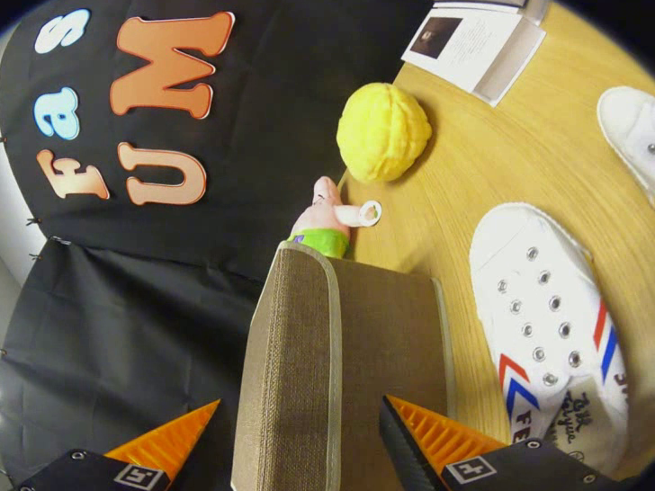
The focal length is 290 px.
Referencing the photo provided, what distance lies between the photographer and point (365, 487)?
13.5 cm

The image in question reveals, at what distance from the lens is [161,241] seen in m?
1.13

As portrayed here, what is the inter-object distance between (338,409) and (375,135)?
344 millimetres

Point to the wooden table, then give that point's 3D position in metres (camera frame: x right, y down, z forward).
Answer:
[511,169], at (0.175, -0.088, 0.234)

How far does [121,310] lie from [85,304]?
0.19m

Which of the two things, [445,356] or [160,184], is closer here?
[445,356]

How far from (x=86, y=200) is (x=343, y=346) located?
126.1 cm

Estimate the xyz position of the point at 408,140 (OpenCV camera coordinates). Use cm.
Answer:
(10.5, -15.5, 34.7)

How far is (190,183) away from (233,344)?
672 millimetres

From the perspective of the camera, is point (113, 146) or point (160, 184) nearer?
point (113, 146)

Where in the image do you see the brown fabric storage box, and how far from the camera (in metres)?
(390, 351), 0.220 metres

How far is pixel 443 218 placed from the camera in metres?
0.33

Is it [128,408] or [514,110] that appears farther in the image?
[128,408]

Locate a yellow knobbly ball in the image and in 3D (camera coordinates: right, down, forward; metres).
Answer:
(384,132), at (0.074, -0.165, 0.345)

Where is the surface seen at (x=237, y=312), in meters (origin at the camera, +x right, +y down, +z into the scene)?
(-0.347, 0.294, 1.081)

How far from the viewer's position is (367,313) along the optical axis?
0.24 m

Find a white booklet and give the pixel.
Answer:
[474, 44]

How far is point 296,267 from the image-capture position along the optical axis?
236 millimetres

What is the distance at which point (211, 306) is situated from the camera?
1.06 m

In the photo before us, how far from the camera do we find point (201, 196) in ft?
3.09

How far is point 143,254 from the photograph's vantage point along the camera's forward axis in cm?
117.9
